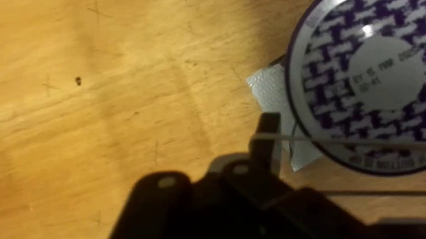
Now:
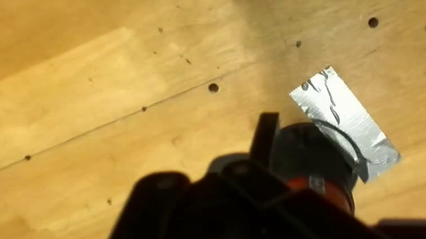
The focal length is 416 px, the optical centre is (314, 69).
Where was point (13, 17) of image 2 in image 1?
out of view
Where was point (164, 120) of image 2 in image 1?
out of view
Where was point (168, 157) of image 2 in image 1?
[172, 15]
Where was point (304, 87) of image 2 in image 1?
out of view
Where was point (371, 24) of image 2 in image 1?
out of view
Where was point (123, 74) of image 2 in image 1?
out of view
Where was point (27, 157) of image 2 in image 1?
out of view
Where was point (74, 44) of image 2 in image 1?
out of view
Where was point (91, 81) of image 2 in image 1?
out of view
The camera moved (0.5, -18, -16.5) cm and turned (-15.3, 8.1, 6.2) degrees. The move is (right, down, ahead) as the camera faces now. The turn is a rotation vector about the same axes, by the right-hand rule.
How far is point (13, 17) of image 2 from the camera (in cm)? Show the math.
Match in image 1: out of view, so can't triangulate
Depth ≈ 35.6 cm
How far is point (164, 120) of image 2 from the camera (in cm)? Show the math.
Match in image 1: out of view, so can't triangulate
Depth ≈ 39.5 cm
